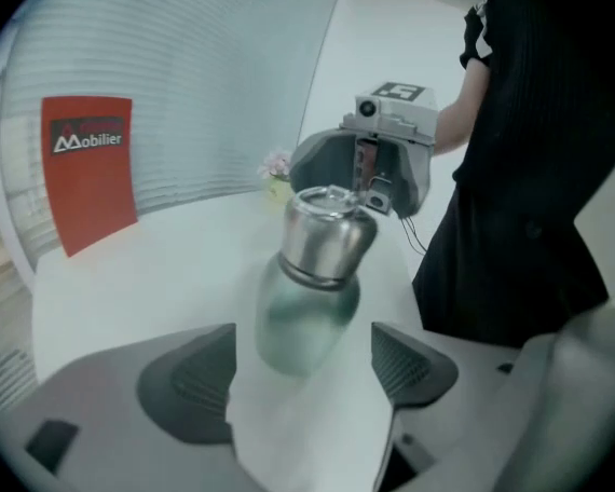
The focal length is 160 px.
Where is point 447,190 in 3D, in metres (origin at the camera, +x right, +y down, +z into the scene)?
(0.655, -0.261, 0.607)

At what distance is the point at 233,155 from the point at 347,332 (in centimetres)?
63.3

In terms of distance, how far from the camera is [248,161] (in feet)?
1.94

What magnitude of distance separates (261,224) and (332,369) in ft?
1.17

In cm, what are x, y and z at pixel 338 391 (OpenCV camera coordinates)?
(3.1, 14.5, 12.9)

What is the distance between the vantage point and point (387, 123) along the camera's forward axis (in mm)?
134

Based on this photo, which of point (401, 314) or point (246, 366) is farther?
point (401, 314)

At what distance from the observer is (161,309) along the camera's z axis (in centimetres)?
14.1

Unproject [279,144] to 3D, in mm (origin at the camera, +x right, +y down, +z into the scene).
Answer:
(-130, -490, 700)

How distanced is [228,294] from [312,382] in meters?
0.15

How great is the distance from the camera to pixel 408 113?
0.420 feet

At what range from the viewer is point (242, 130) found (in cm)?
48.7

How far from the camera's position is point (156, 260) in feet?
0.66

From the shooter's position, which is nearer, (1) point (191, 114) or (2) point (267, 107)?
(1) point (191, 114)

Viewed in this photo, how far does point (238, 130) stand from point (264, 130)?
140mm

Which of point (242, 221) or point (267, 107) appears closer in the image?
point (242, 221)

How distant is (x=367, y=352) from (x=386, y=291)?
143mm

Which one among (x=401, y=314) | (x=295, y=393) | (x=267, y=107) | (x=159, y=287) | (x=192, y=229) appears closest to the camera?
(x=295, y=393)

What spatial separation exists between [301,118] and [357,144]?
32.26 inches

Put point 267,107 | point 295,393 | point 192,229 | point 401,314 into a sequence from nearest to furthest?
1. point 295,393
2. point 401,314
3. point 192,229
4. point 267,107

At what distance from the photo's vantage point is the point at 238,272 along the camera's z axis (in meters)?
0.24

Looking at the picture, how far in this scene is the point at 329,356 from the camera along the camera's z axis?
164 millimetres

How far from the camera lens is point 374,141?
15.2cm
